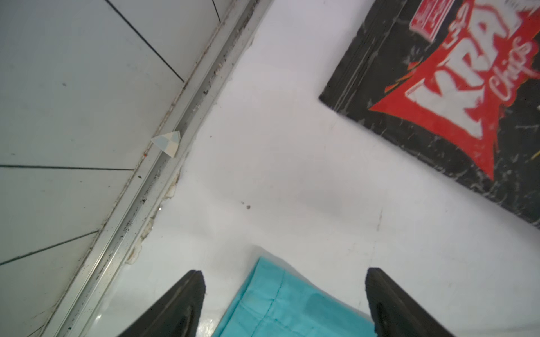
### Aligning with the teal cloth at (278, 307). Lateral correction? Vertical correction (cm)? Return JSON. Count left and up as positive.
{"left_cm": -0.2, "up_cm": -3.5}

